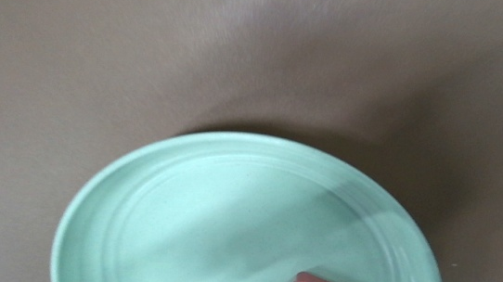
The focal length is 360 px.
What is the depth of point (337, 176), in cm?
15.6
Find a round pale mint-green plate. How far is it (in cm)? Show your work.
Pixel: (205, 223)
Endpoints: (51, 267), (435, 267)
Apparent size = 435 - 51 = 384 px
Real size: about 18.4 cm
Distance = focal length * real size / apparent size = 360 * 18.4 / 384 = 17.2 cm
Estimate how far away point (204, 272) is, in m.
0.199
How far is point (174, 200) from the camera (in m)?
0.180
